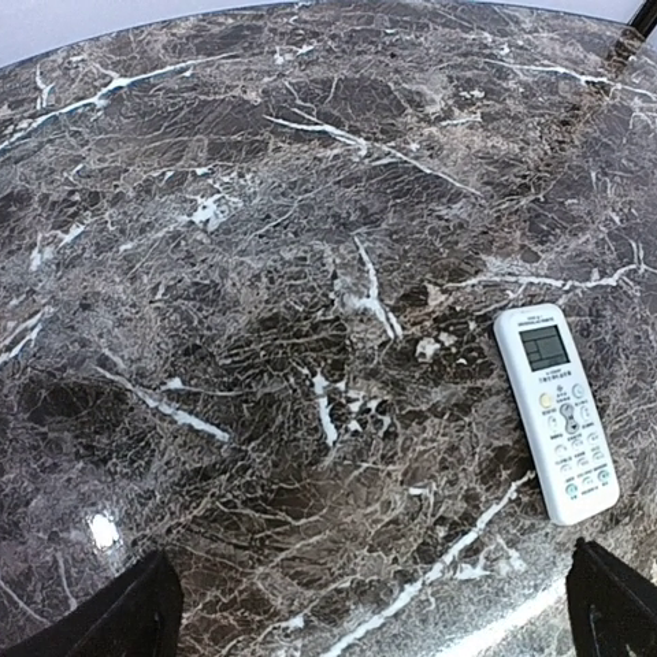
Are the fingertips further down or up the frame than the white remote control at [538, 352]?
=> down
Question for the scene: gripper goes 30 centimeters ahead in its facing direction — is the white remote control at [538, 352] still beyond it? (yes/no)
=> no
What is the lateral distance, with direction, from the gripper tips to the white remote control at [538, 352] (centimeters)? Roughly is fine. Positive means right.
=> +10
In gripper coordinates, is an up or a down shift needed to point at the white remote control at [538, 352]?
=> down
